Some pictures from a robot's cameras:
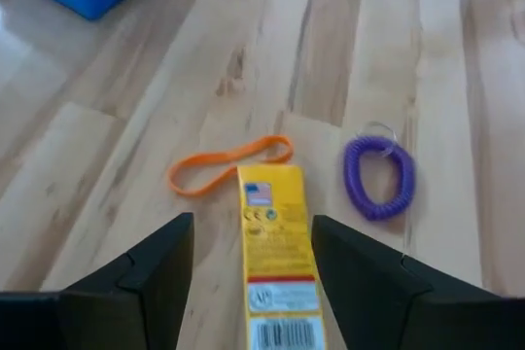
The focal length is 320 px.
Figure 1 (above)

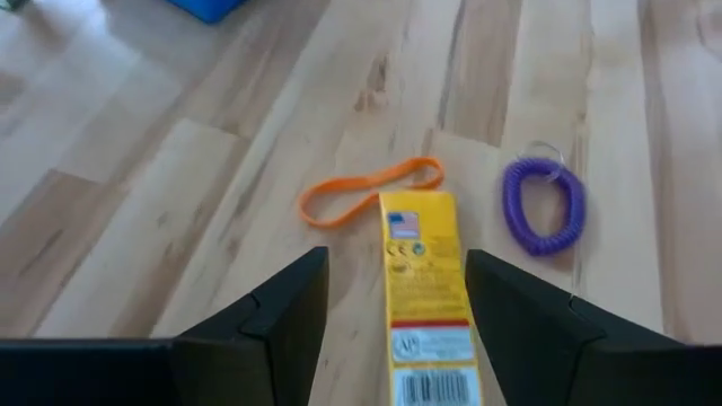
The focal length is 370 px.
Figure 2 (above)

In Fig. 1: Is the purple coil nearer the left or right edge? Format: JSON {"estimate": "right"}
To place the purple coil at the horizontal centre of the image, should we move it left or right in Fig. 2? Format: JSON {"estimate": "left"}
